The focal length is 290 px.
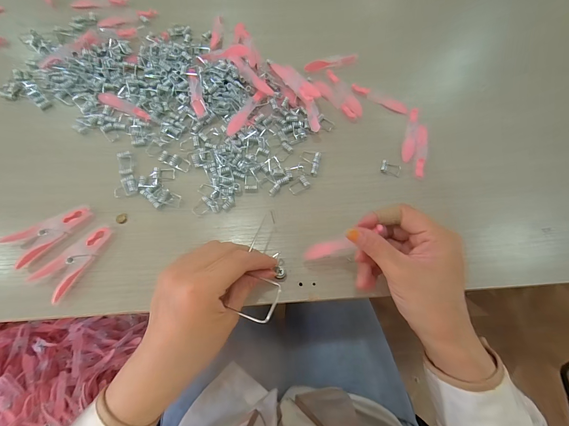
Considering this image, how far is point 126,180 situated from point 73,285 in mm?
115

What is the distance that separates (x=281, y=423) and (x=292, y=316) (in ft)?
0.524

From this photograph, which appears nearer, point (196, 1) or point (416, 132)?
point (416, 132)

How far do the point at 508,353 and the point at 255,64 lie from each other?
4.072ft

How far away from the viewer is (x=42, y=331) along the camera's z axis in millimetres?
604

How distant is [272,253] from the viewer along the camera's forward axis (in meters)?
0.295

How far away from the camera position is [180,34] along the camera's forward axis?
0.394m

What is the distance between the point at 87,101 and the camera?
344mm

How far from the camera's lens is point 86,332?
582mm

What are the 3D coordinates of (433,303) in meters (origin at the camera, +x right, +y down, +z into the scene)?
(0.113, 0.068, 0.216)

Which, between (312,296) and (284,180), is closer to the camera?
(312,296)

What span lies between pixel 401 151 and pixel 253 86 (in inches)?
7.81

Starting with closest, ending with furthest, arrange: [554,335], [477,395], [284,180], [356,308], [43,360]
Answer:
1. [477,395]
2. [284,180]
3. [356,308]
4. [43,360]
5. [554,335]

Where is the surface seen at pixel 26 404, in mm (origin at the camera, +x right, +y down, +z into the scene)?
(-453, 337, 503)

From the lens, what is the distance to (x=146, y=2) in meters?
1.040

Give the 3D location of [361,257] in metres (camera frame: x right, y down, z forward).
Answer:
(0.068, 0.040, 0.251)

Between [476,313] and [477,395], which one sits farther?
[476,313]

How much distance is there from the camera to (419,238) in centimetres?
23.0

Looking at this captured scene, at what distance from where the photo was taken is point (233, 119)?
0.332 metres

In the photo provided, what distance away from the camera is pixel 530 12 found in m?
1.355

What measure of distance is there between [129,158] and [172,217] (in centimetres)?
9.0

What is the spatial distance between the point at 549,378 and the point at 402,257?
113.9 centimetres

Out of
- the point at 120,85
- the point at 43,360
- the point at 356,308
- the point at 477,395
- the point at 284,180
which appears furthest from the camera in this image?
the point at 43,360
